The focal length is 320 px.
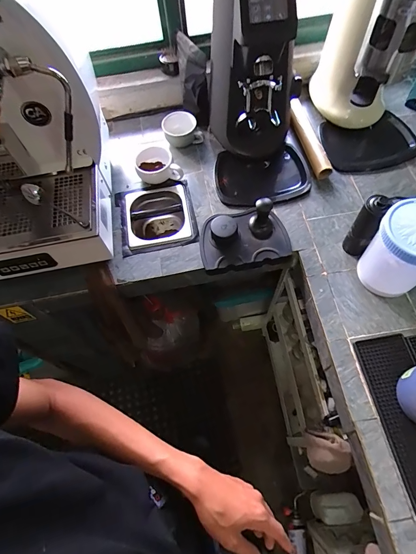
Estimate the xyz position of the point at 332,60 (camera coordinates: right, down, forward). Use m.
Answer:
(0.324, -0.565, 0.831)

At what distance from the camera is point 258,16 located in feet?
1.864

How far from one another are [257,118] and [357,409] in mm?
659

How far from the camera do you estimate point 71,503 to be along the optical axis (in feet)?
1.000

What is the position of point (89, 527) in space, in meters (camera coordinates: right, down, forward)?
(-0.113, 0.241, 0.306)

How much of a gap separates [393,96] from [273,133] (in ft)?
1.426

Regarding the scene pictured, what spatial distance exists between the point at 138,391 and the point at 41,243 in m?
1.000

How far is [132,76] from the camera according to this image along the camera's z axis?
937mm

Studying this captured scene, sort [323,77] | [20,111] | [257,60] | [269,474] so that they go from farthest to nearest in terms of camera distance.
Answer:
[269,474] → [323,77] → [257,60] → [20,111]

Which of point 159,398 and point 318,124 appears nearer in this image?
point 318,124

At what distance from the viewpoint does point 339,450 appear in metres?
0.709

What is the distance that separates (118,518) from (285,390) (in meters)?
1.122

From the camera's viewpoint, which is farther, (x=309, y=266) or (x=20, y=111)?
(x=309, y=266)

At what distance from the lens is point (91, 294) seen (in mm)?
733

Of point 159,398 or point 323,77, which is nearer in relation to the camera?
point 323,77

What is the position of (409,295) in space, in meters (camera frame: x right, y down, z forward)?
(0.422, 0.038, 0.669)

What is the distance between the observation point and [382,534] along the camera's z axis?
20.77 inches

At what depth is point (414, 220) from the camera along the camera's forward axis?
0.551m

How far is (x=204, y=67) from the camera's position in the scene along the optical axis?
80.0cm

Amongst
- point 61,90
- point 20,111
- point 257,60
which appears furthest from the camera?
point 257,60

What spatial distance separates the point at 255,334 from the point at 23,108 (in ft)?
4.172

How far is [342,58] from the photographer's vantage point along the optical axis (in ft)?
2.605

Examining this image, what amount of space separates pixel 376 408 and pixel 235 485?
12.06 inches
